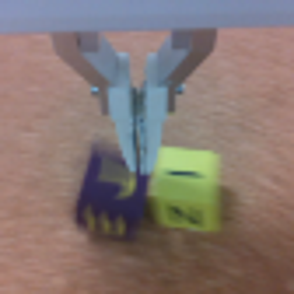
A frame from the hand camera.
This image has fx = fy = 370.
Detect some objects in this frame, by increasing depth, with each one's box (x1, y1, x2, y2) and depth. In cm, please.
purple cube: [77, 144, 147, 238], 19.0 cm
yellow cube: [147, 147, 220, 231], 20.0 cm

